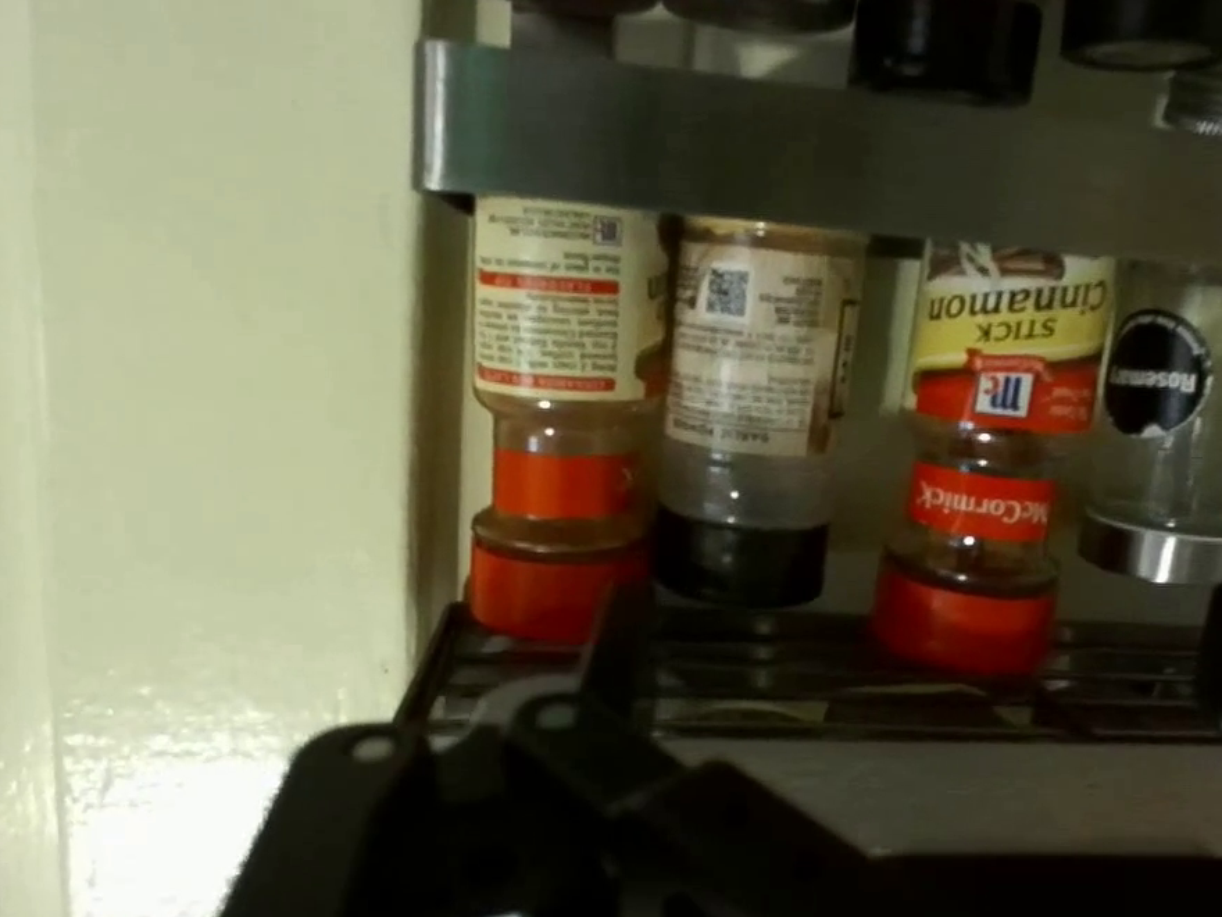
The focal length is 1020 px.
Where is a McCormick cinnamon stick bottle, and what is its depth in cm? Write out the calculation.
Position in the image: (567, 259)
Edge pixels: (495, 419), (656, 422)
Apparent size = √((656 - 495)² + (422 - 419)²) = 161 px
True size ≈ 3.7 cm
Depth = focal length · true size / apparent size = 1020 · 3.7 / 161 = 23.4 cm
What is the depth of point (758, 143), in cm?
18.0
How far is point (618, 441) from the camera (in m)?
0.233
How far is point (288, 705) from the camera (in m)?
0.260
